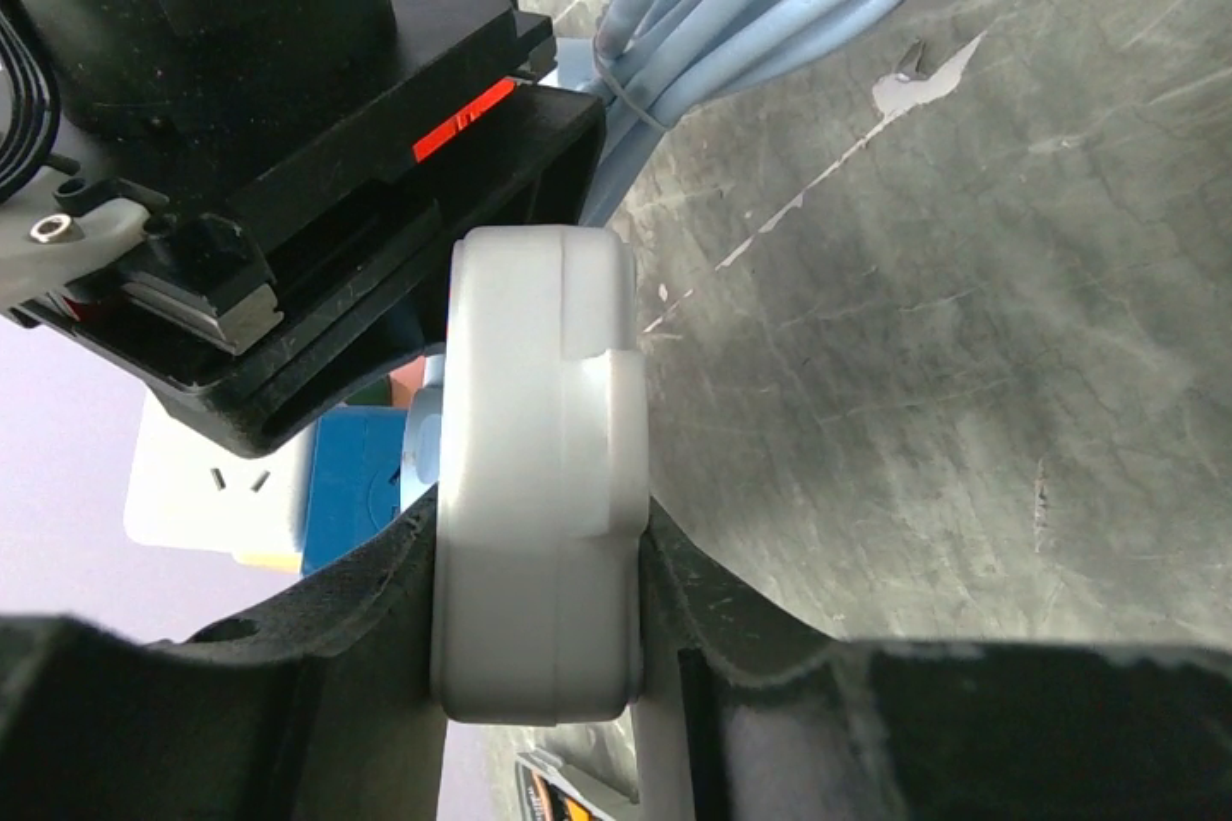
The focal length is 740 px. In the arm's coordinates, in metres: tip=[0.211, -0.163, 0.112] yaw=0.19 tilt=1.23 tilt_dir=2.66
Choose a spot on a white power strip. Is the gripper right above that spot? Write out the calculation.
White power strip: at (221, 503)
Going straight down, the gripper lands at: (927, 443)
Gap right in the image ~ -0.121 m
Gap up in the image ~ -0.035 m
Image right, in the arm's axes = (cos(yaw), sin(yaw)) = (cos(0.19), sin(0.19)) = (0.982, 0.189)
Image up, in the arm's axes = (-sin(yaw), cos(yaw)) = (-0.189, 0.982)
Move = gap right * image right + gap up * image up = -0.121 * (0.982, 0.189) + (-0.035) * (-0.189, 0.982) = (-0.112, -0.057) m
New position = tip + move = (0.211, -0.163) + (-0.112, -0.057) = (0.099, -0.220) m
Length of the move = sqrt((-0.112)**2 + (-0.057)**2) = 0.126 m
Lined up (within 0.02 m)? 0.126 >= 0.02, so no
